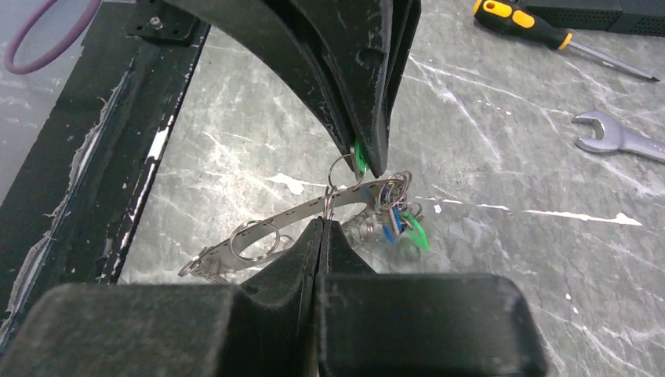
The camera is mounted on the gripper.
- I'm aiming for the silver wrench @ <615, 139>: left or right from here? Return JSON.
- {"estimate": "right"}
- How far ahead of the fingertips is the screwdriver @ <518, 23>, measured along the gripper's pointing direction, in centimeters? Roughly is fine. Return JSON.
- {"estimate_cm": 27}
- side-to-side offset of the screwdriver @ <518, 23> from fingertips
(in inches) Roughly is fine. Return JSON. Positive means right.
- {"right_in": 8}
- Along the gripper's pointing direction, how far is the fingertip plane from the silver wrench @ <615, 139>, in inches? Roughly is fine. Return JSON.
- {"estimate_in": 6}
